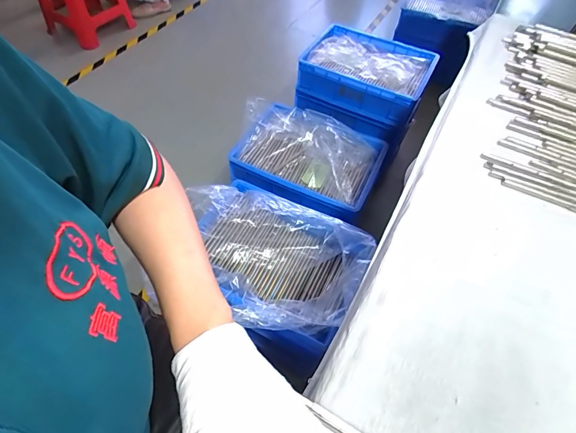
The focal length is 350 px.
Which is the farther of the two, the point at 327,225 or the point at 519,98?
the point at 327,225

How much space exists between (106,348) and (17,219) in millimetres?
78

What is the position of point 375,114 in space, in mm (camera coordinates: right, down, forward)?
(282, -331, 1137)

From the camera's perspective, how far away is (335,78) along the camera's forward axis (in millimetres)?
1118

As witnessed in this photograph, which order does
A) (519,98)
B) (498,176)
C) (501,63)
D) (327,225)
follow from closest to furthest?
(498,176) → (519,98) → (501,63) → (327,225)

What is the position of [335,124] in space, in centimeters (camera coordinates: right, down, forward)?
(14.1, -28.0, 105.8)

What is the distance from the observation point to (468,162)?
1.417 ft

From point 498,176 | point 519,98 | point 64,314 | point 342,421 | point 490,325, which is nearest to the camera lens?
point 64,314

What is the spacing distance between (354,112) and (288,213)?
0.509 metres

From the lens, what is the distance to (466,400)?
0.282 metres

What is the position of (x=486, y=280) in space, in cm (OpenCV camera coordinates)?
(18.8, 6.0, 34.3)

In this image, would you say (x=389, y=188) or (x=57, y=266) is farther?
(x=389, y=188)

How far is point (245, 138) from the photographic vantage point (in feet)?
3.358

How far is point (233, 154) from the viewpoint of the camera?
100.8 centimetres

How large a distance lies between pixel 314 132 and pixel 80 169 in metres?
0.858

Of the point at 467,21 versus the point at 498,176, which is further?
the point at 467,21

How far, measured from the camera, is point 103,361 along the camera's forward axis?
179 millimetres

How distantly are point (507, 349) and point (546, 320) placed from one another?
0.169 ft

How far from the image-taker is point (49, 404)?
153mm

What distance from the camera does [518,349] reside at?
310 mm

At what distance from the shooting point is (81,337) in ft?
0.566

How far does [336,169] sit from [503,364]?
2.304 feet

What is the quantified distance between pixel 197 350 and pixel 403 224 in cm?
23.8
